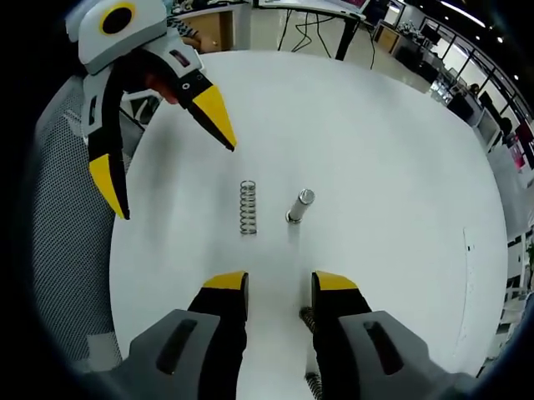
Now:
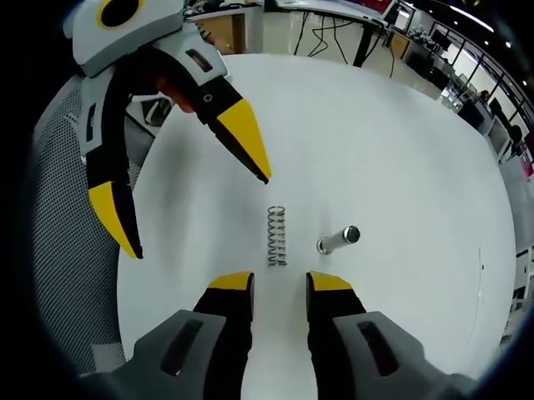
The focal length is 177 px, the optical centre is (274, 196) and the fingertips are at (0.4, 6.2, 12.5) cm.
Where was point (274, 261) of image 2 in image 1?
[246, 229]
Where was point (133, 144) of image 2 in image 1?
[126, 137]
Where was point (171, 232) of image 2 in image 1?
[158, 210]
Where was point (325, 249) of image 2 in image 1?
[294, 219]
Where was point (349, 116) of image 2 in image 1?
[323, 104]
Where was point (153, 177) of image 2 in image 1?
[143, 165]
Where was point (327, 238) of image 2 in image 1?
[293, 207]
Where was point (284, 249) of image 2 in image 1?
[254, 219]
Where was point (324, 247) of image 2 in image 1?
[292, 217]
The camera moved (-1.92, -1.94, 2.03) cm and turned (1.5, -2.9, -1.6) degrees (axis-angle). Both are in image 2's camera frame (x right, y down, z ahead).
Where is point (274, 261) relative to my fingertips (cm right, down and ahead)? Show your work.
Same point in image 1: (246, 229)
Lens distortion: small
With the camera's turn undone = (246, 229) rotated by (-1.5, 2.9, 1.6) degrees = (254, 233)
Disparity in y = 233 − 261 = -28 px
Pixels from centre = 233 − 196 = 37 px
Depth = (focal length × move down − pixels from centre × move ahead) ÷ disparity = (177 × (-1.94) − 37 × 2.03) ÷ (-28) = (-343.38 − 75.11) ÷ (-28) = -418.49 ÷ (-28) = 14.9 cm
Right of the camera ≈ 0.1 cm
Down from the camera ≈ 5.7 cm
From the fingertips = (right, down, depth) − fingertips = (0.1, 5.7, 14.9) − (0.4, 6.2, 12.5) = (-0.3, -0.5, 2.4) cm
Between the fingers? no
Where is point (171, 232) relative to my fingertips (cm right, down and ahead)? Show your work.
Same point in image 1: (158, 210)
Lens distortion: too large to triangulate
Depth by eye ≈ 15.3 cm
Right of the camera ≈ -10.3 cm
Down from the camera ≈ 3.7 cm
From the fingertips = (right, down, depth) − fingertips = (-10.3, 3.7, 15.3) − (0.4, 6.2, 12.5) = (-10.7, -2.5, 2.8) cm
Between the fingers? no
